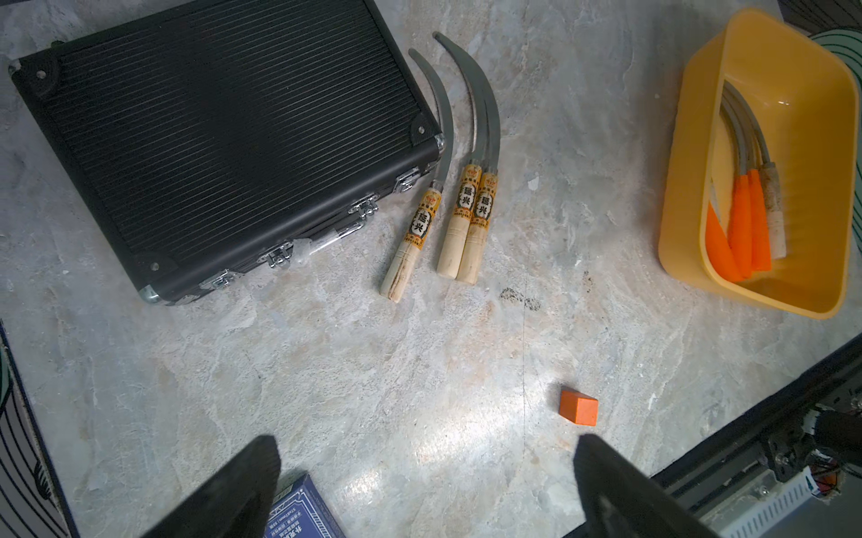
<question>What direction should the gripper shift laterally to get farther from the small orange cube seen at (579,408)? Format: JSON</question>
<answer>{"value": "left"}</answer>
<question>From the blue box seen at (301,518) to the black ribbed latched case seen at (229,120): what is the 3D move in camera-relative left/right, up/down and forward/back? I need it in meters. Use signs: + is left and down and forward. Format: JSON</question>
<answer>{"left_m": 0.049, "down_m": -0.348, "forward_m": -0.032}</answer>
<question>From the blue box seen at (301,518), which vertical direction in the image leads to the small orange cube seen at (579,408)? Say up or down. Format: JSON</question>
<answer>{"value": "up"}</answer>
